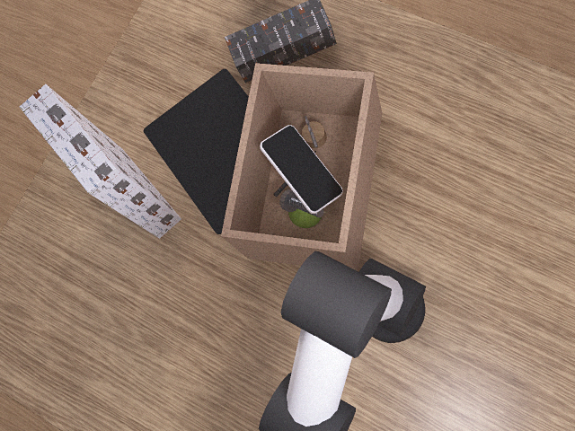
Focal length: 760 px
Operator: Taking pixel <423, 276> as the closer one, how much farther is pixel <135, 112>?
(A) 1.1 ft
(B) 0.6 ft
(C) 0.4 ft
(D) 1.9 ft
Robot: B
Operator: Compute the norm of the vector from the phone @ <301, 169> to the cylinder @ <317, 134>.
(A) 0.3 ft
(B) 0.5 ft
Robot: B
Operator: Need the farther of the cylinder @ <317, 134> and the box @ <99, 162> from the camera.
(A) the box
(B) the cylinder
Robot: B
Operator: Compute the depth of the phone @ <301, 169> in camera coordinates.
(A) 4.0 ft
(B) 2.0 ft
Robot: A
Operator: Camera distance of pixel <350, 378>?
(A) 4.2 ft
(B) 8.7 ft
Robot: A
Operator: what is distance between the box @ <99, 162> and pixel <475, 378>
(A) 1.5 ft
(B) 2.3 ft
Robot: B
Operator: Could you work out the distance between pixel <350, 378> and pixel <315, 209>?
(A) 1.0 ft
(B) 1.4 ft
(C) 0.7 ft
(D) 0.5 ft
Robot: A
Operator: Range to pixel <475, 378>?
(A) 1.3 ft
(B) 0.7 ft
(C) 2.3 ft
(D) 4.0 ft
Robot: D
